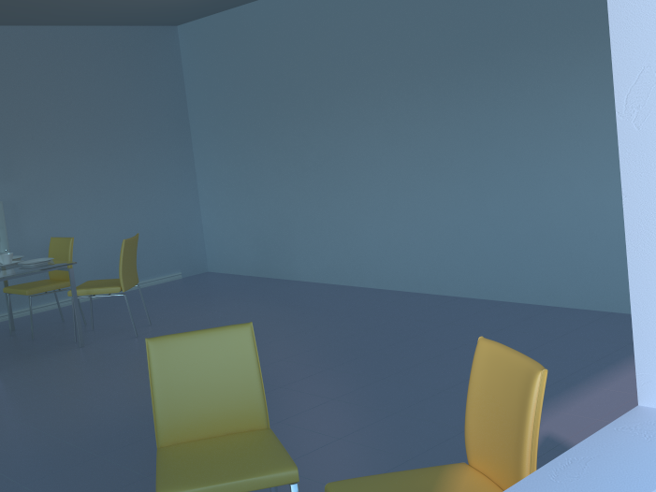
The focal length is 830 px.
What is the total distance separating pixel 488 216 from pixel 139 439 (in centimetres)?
295

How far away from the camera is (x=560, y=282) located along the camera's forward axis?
211 inches

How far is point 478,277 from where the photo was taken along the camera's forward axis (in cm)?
586

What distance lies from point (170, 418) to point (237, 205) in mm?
5417

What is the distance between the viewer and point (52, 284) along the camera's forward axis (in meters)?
6.19

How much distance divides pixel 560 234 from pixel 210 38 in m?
4.03

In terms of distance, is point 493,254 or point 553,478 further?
point 493,254

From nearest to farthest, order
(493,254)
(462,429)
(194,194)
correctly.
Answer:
(462,429), (493,254), (194,194)

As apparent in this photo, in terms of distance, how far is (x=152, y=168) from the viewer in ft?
26.2

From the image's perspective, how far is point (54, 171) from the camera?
7272mm

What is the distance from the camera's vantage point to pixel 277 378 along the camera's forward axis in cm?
447

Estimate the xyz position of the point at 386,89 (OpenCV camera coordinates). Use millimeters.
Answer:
(434, -1177, 6223)

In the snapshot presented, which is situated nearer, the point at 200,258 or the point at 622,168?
the point at 622,168

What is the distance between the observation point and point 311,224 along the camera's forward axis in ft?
23.4

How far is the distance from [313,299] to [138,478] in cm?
328

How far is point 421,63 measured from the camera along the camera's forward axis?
5972 millimetres

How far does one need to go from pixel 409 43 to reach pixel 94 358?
313 centimetres

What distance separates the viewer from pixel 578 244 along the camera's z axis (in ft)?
17.1

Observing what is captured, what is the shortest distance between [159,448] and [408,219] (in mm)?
3956

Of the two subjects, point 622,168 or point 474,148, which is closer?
point 622,168

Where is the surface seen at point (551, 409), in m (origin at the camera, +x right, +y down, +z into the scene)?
(0.95, 0.69, 3.61)

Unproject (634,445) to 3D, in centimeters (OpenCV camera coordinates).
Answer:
(50, 32, 139)

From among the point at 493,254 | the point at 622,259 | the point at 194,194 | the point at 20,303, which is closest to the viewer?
the point at 622,259
